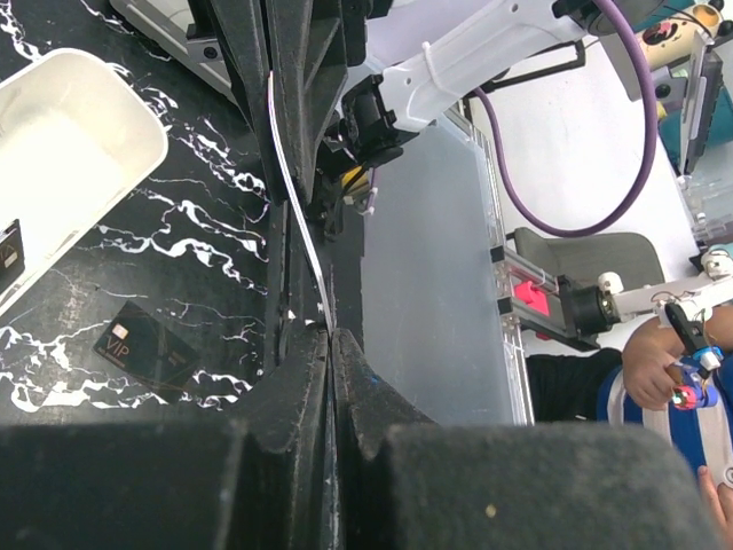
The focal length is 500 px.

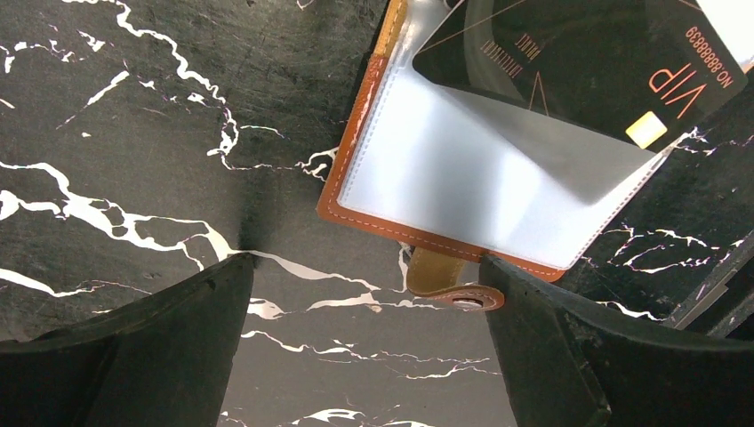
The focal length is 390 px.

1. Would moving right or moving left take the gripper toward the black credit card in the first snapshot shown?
left
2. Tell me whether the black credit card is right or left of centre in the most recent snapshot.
right
